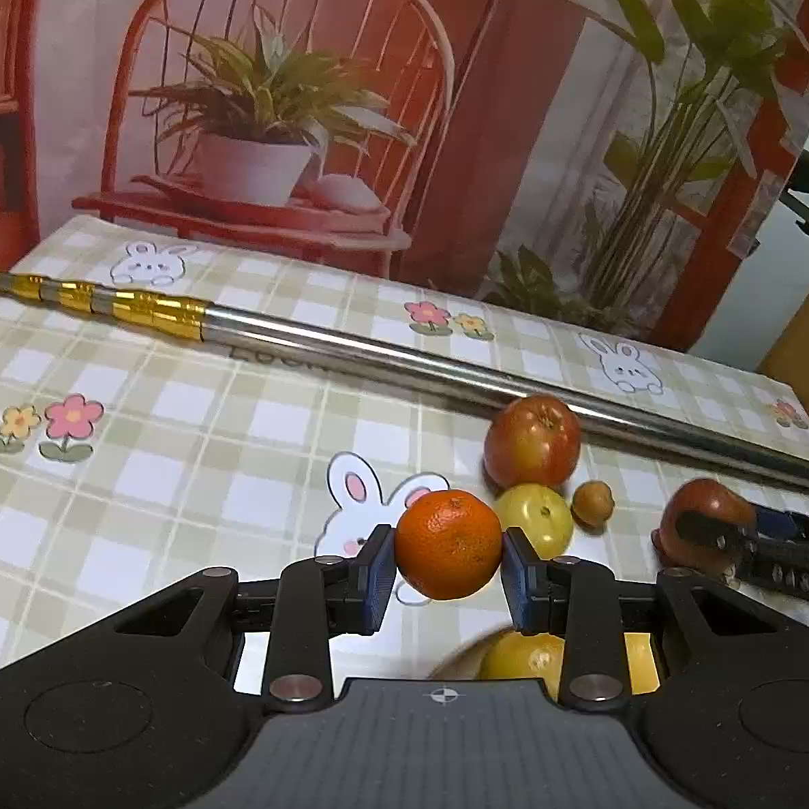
Query: Does nudging the small brown round fruit located at (593, 501) on its right side, as the camera sees it, move it farther or closer, relative to the small orange located at (449, 535)?
Result: Closer
Query: If the arm picks up objects in order from the left of the image to the right, which does it grab first, the small orange located at (449, 535) or the small brown round fruit located at (593, 501)?
Result: The small orange
Query: Pulled directly away from the camera, would the red apple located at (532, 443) lead the way ahead of the small orange located at (449, 535)?
Result: Yes
Query: For the small orange located at (449, 535) and the small brown round fruit located at (593, 501) to be equally far from the camera by moving only the small orange located at (449, 535), should the small orange located at (449, 535) go away from the camera or toward the camera?
Result: Away from the camera
Query: Turning the image 90 degrees clockwise, in which half would the red apple land, top or bottom?
Result: Bottom
